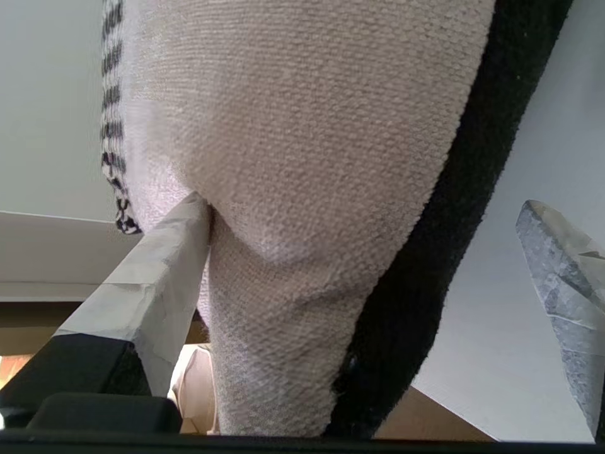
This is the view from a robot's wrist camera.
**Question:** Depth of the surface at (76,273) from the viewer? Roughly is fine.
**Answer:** About 21 in.

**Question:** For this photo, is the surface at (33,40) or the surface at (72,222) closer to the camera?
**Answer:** It looks like the surface at (33,40) is nearer.

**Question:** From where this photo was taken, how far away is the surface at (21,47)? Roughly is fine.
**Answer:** It's roughly 18 in from the lens.

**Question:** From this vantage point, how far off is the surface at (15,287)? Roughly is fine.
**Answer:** It's 20 in away.

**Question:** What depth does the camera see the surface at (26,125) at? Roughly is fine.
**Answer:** Its depth is about 18 in.

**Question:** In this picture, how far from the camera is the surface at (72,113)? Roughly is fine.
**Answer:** It's about 19 in away.

